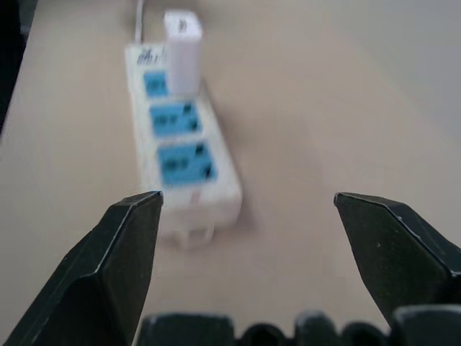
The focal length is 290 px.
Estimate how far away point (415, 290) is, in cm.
6.4
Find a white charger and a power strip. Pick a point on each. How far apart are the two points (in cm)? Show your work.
White charger: pixel (180, 49), depth ≈ 19.7 cm
Power strip: pixel (183, 148), depth ≈ 19.2 cm
Difference in the image plane ≈ 6.9 cm
Depth difference = 19.7 - 19.2 = 0.5 cm
Total distance = √(difference in the image plane² + depth difference²) = √(6.9² + 0.5²) = 6.9 cm
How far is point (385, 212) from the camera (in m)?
0.074
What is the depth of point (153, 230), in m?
0.093
